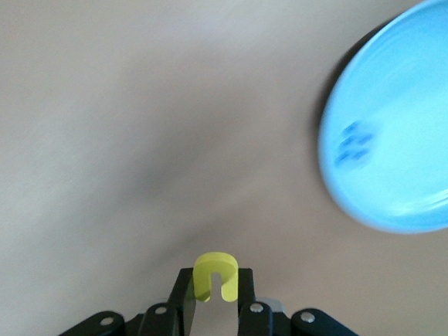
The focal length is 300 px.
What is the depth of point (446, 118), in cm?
25.9
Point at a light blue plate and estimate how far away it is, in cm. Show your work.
Location: (399, 147)
Edge pixels: (400, 15), (400, 232)
Size in the image = 232 − 15 = 217 px
Physical size ≈ 18.5 cm
Depth = focal length × physical size ÷ size in the image = 300 × 18.5 ÷ 217 = 25.6 cm
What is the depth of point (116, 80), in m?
0.241
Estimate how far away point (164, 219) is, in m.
0.294
